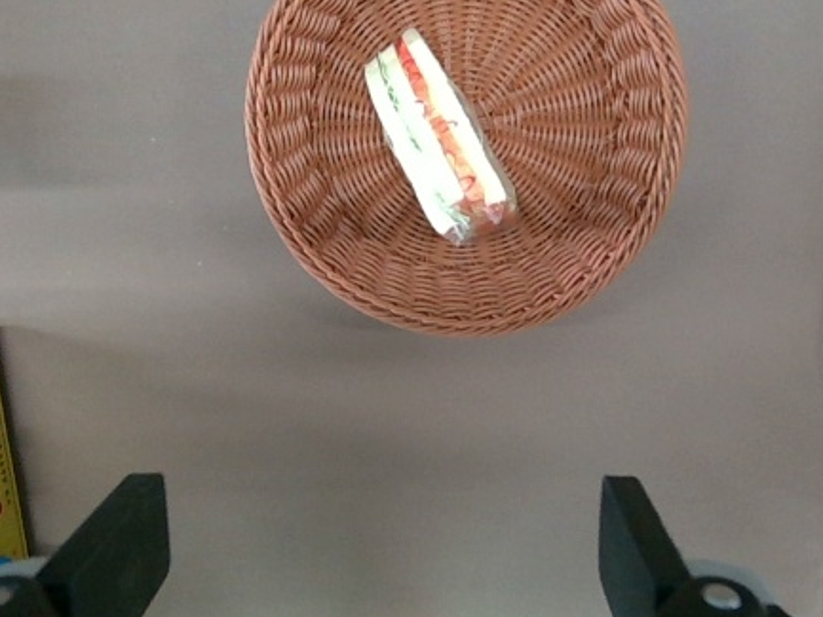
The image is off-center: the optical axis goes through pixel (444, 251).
Question: Along the camera axes (x right, y down, z forward), how far is the sandwich from the camera in each direction? Give signed values in cm.
Answer: (-0.5, -6.9, 45.2)

